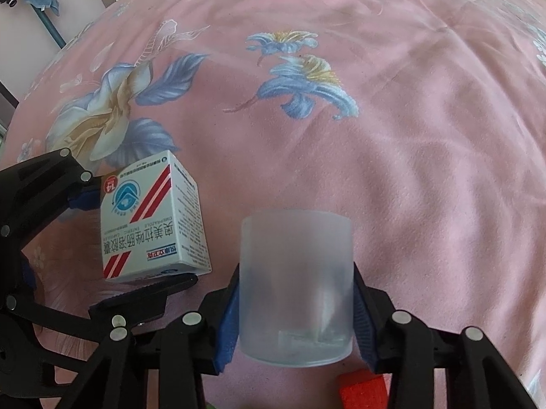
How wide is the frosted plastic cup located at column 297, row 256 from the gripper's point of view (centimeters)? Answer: Around 4.3 cm.
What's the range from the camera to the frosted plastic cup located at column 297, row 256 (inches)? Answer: Around 3.3 in.
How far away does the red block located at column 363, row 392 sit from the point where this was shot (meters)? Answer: Around 0.084 m.
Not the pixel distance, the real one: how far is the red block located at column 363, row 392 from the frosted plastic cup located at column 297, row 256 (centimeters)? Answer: Around 6.8 cm.
